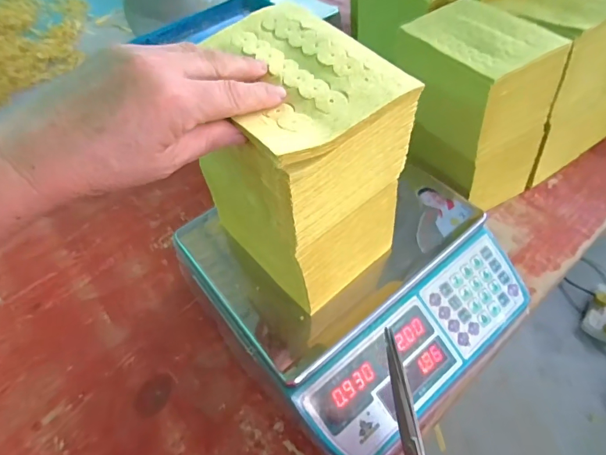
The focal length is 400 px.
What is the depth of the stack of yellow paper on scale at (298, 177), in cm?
36.8
